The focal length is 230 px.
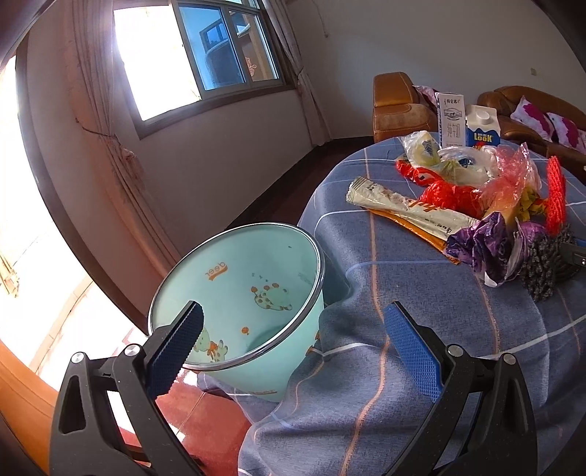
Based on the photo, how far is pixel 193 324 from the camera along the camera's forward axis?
0.309 ft

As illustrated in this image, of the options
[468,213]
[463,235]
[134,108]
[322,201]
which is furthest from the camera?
[134,108]

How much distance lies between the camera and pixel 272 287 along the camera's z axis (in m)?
0.392

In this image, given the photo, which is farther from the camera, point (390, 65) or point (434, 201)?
point (390, 65)

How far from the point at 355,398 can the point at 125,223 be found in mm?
1060

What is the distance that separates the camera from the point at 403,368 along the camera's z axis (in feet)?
0.396

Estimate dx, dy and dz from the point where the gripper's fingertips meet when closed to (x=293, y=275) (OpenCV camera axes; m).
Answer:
(0.001, 0.020, 0.222)

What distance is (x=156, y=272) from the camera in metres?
0.982

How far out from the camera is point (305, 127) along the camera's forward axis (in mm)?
2332

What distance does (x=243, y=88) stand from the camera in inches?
59.77

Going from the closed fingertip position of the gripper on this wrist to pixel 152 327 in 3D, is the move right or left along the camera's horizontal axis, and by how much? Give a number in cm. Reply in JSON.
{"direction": "left", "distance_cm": 16.2}

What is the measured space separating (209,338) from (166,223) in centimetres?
79.4

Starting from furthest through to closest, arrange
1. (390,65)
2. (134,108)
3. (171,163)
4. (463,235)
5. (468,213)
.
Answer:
(390,65) → (171,163) → (134,108) → (468,213) → (463,235)

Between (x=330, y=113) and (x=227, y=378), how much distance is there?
2.810m

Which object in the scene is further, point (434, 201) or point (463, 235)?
point (434, 201)

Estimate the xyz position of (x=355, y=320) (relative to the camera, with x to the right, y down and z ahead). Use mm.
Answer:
(55, 71, 186)

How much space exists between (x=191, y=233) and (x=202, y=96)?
3.030 feet

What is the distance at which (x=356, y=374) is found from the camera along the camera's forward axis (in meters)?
0.152

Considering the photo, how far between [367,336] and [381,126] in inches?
47.00

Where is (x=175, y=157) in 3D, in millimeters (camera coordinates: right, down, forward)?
(-648, -456, 1068)

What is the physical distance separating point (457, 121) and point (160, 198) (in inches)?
48.42

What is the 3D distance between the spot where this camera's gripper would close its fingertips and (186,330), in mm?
65

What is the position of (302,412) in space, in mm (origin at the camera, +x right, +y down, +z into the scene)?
(7, 130, 135)

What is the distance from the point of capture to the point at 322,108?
92.56 inches

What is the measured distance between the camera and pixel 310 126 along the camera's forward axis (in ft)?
7.781

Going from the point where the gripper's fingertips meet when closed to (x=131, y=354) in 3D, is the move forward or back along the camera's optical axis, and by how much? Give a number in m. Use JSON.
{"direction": "back", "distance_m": 0.073}

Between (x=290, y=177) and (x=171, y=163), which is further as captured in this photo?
(x=290, y=177)
